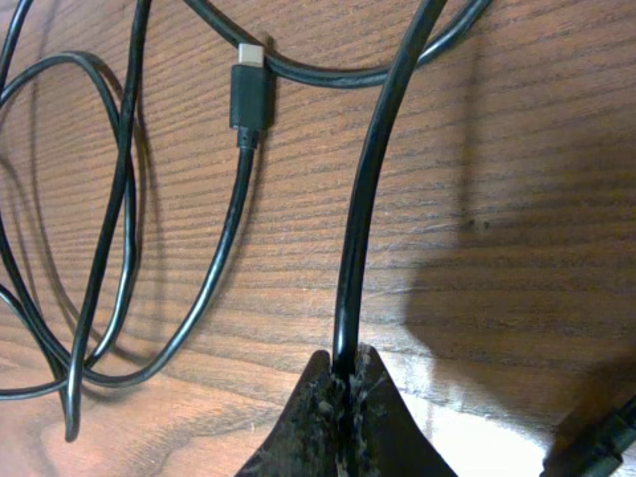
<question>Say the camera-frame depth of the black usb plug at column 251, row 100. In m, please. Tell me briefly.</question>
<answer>Roughly 0.139 meters from the viewpoint.</answer>
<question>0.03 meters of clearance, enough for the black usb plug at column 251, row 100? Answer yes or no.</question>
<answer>yes</answer>
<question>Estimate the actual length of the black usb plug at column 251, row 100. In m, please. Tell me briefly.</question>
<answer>Somewhere around 0.033 meters.</answer>
